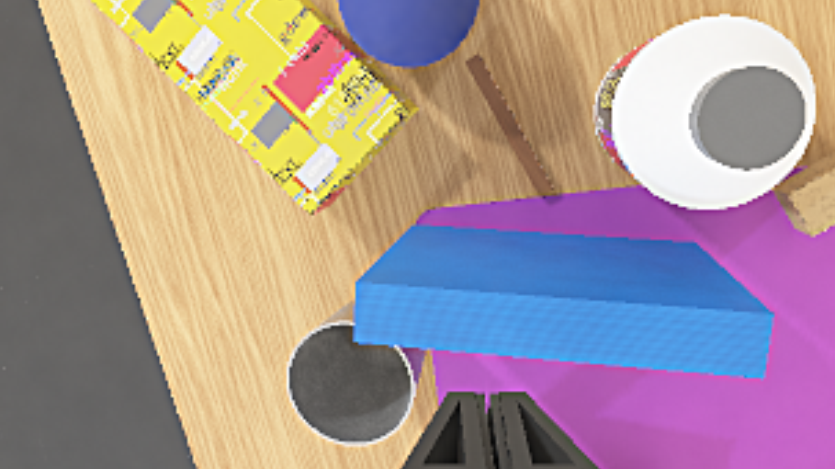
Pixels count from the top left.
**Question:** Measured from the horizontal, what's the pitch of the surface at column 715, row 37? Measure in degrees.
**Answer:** 57

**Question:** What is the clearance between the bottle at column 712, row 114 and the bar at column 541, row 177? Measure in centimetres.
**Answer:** 3.2

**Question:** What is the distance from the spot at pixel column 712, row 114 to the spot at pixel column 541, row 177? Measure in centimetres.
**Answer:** 16.2

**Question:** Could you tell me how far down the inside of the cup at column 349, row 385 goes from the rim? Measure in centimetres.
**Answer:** 8.2

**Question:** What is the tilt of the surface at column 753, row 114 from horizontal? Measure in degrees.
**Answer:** 0

